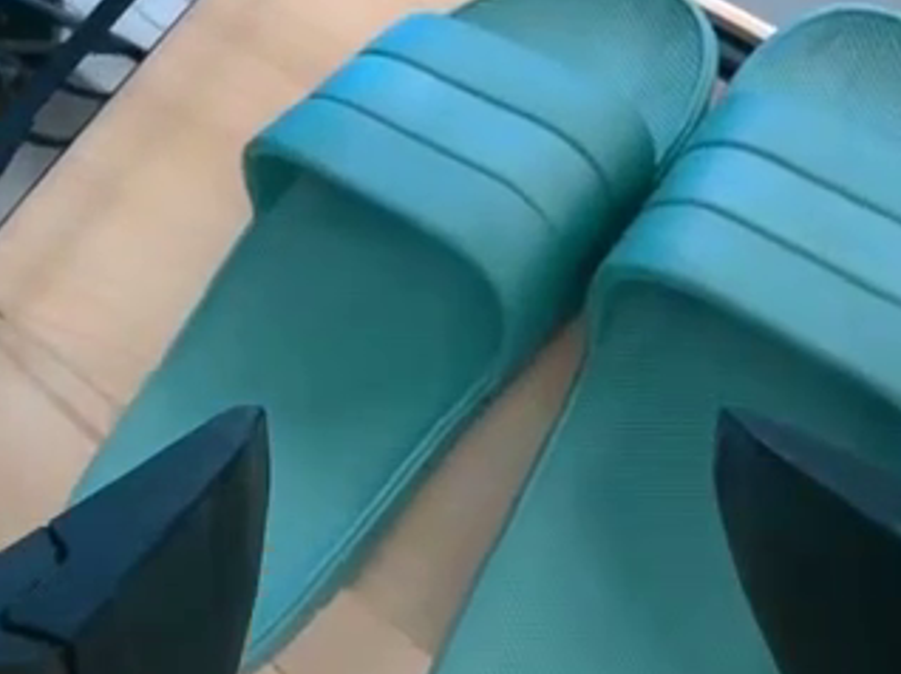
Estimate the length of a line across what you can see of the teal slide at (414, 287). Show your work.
Actual size ≈ 9.9 cm
Edge pixels: (249, 146), (514, 373)
Apparent size = √((514 − 249)² + (373 − 146)²) = 349 px
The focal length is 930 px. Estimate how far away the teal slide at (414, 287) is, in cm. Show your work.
Distance from the camera = focal length × actual size ÷ apparent size = 930 × 9.9 ÷ 349 = 26.4 cm
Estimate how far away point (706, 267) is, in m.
0.22
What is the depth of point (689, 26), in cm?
28.8
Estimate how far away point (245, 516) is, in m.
0.09
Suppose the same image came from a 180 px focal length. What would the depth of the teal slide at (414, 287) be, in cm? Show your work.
Distance from the camera = focal length × actual size ÷ apparent size = 180 × 9.9 ÷ 349 = 5.1 cm
